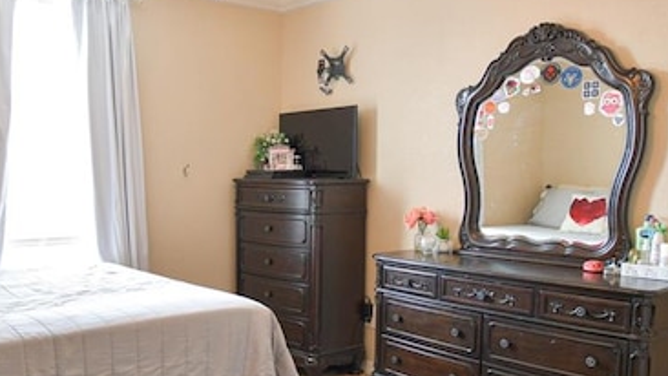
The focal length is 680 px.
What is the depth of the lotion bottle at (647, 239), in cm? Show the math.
Opposite edges: (653, 215), (640, 263)
Actual size ≈ 22.4 cm
Apparent size = √((653 − 640)² + (263 − 215)²) = 50 px
Distance from the camera = focal length × actual size ÷ apparent size = 680 × 22.4 ÷ 50 = 304.6 cm
